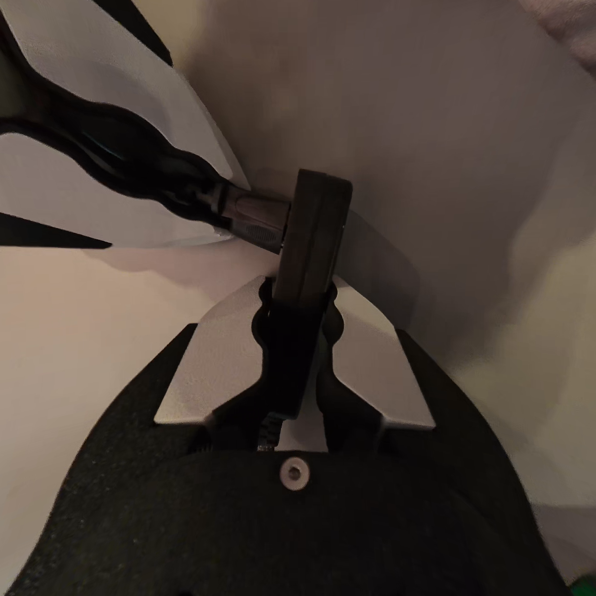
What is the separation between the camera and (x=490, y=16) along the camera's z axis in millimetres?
125

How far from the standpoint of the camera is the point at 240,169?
4.89 inches

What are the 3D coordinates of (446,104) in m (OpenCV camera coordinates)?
(0.078, -0.102, 0.132)

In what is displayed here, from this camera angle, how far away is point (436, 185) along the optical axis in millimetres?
138

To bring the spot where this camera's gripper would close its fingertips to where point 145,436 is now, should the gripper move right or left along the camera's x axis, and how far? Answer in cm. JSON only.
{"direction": "left", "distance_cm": 3.5}

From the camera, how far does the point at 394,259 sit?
0.14 m

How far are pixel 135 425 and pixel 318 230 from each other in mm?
89

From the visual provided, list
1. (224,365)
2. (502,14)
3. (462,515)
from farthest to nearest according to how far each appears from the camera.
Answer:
(502,14) → (224,365) → (462,515)

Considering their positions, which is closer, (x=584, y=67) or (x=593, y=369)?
(x=584, y=67)

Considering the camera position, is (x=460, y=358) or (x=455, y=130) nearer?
(x=455, y=130)

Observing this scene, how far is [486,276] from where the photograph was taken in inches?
5.76

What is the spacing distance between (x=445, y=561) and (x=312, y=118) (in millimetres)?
167

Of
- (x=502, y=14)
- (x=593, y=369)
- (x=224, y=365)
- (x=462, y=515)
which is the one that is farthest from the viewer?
(x=593, y=369)

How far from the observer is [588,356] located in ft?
0.50

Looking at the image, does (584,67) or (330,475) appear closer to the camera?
(330,475)

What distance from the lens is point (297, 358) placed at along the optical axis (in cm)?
11.6

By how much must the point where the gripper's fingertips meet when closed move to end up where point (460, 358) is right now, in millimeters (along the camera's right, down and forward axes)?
(101, 46, 10)

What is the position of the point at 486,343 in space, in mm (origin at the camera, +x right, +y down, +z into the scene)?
(115, 28, 153)

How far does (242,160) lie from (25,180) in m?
0.09

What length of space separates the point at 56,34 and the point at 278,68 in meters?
0.09

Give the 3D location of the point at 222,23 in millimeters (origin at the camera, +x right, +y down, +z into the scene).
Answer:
(-38, -139, 126)

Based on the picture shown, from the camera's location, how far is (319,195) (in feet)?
0.34

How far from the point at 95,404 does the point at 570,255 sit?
30.2 centimetres

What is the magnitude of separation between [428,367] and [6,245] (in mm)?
143

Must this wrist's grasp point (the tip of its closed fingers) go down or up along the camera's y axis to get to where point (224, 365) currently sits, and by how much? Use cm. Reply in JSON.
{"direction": "down", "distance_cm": 2.9}

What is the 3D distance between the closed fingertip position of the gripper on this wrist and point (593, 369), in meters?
0.19

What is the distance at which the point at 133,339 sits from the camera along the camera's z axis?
0.15 metres
